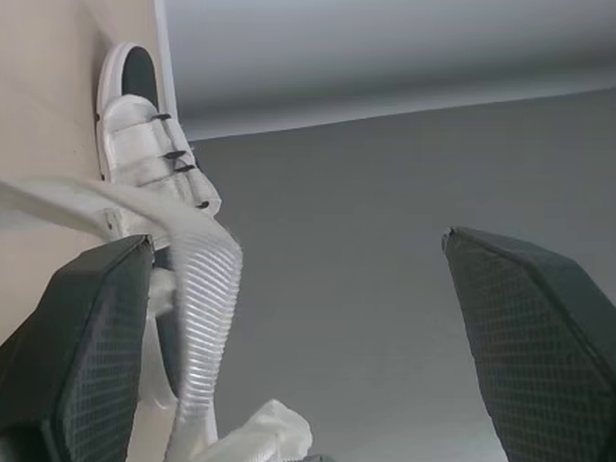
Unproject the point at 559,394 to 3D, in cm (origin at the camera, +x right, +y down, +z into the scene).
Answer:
(3.1, 2.1, 7.1)

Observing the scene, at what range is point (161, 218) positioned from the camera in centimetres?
11.2

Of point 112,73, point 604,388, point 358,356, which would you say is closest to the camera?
point 604,388

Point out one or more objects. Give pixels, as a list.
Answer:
- loose strap [204, 300]

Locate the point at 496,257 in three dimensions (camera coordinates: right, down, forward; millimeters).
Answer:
(29, 4, 88)

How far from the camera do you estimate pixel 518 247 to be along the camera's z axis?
8.9 cm

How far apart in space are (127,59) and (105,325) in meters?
0.330

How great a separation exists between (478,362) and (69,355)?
0.070 meters

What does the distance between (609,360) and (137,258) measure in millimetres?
68

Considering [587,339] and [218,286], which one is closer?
[587,339]

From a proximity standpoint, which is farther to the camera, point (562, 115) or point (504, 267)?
point (562, 115)

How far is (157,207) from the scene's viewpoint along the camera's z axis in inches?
4.56

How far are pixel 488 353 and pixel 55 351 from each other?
6.8 centimetres

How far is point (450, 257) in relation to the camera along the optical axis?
11.1 centimetres

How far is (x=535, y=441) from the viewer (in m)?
0.078

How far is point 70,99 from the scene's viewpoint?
329mm

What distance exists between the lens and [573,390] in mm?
68

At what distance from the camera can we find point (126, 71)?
36.0 cm
